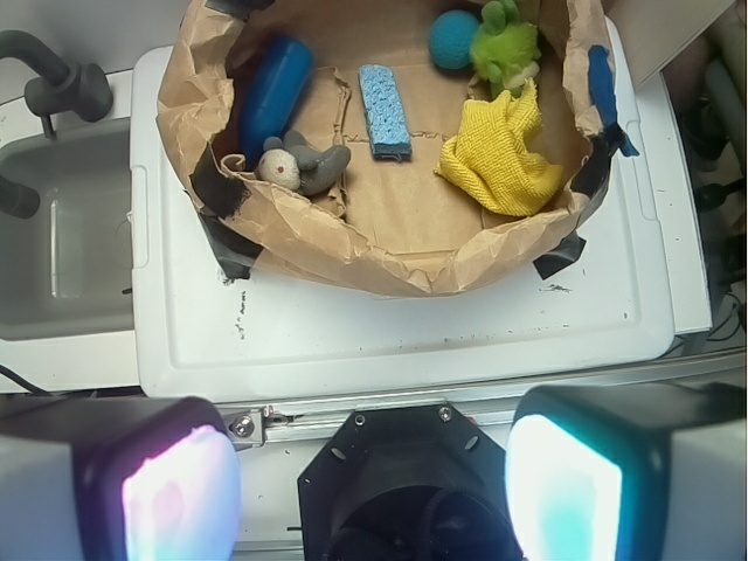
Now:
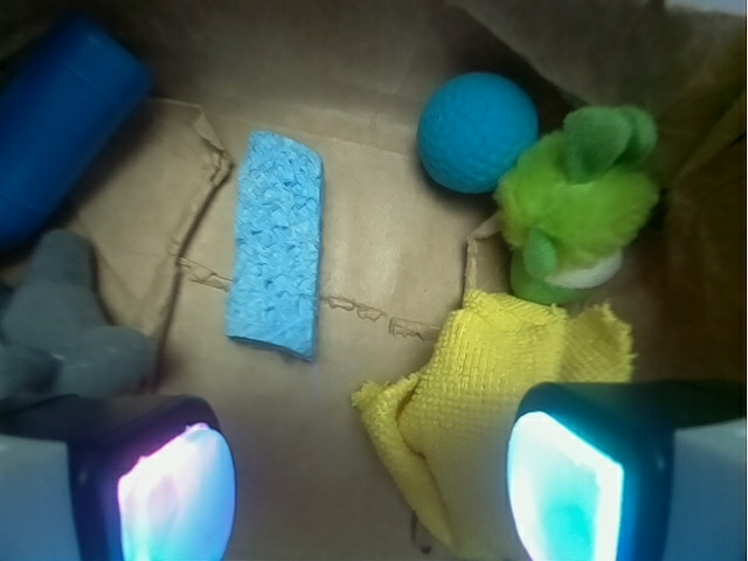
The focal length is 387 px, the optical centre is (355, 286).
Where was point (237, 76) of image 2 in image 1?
[341, 52]
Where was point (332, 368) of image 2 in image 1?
[421, 162]
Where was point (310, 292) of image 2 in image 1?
[403, 121]
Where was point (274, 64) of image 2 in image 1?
[356, 42]
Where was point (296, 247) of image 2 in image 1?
[392, 104]
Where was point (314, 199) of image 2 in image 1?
[393, 85]
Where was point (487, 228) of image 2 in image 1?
[474, 79]
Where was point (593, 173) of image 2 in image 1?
[499, 28]
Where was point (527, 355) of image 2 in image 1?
[497, 104]
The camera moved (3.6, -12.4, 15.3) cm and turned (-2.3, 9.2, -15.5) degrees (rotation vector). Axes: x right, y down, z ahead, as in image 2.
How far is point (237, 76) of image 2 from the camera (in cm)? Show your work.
Match in image 1: (341, 52)
Lens distortion: small
With the camera's turn undone = (341, 52) rotated by (2.3, -9.2, 15.5) degrees = (345, 25)
Disparity in x = 345 - 237 = 108 px
Pixels from centre = 345 - 355 = -10 px
Depth = (focal length · move right - pixels from centre · move ahead) / disparity = (387 · 3.6 - (-10) · 15.3) / 108 = (1393.2 - (-153)) / 108 = 1546.2 / 108 = 14.3 cm
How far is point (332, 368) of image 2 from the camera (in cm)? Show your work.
Match in image 1: (421, 162)
Lens distortion: small
With the camera's turn undone = (421, 162) rotated by (2.3, -9.2, 15.5) degrees = (392, 161)
Disparity in y = 161 - 368 = -207 px
Pixels from centre = 161 - 286 = -125 px
Depth = (focal length · move down - pixels from centre · move ahead) / disparity = (387 · (-12.4) - (-125) · 15.3) / (-207) = (-4798.8 - (-1912.5)) / (-207) = -2886.3 / (-207) = 13.9 cm
